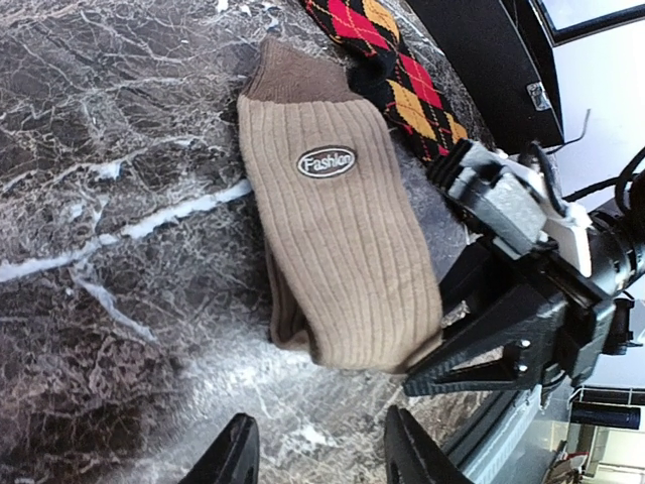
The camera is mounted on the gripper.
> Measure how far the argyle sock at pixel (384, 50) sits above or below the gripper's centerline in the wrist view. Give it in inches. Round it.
Up: 5 in
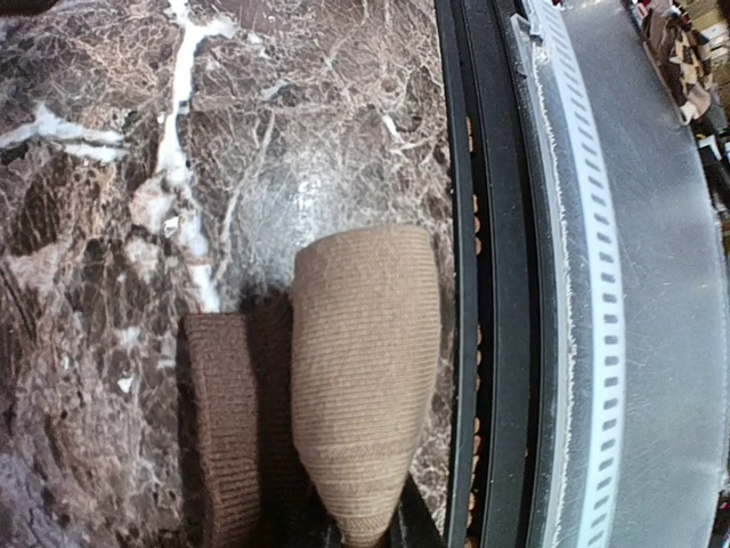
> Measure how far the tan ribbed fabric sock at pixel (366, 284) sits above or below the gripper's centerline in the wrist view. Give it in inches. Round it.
Up: 2 in
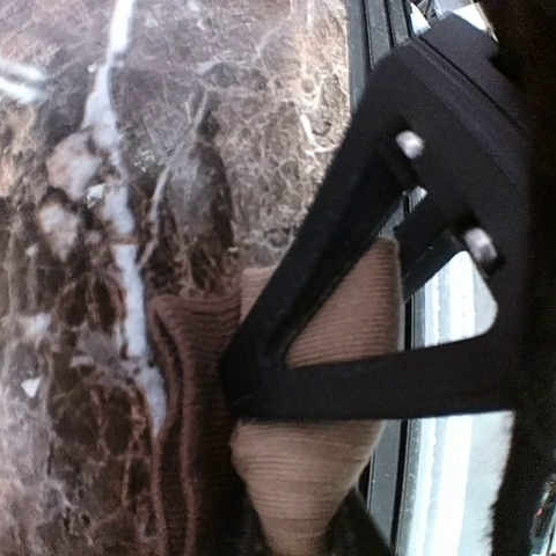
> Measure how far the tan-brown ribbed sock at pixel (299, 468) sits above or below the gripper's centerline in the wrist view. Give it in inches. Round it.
Up: 1 in
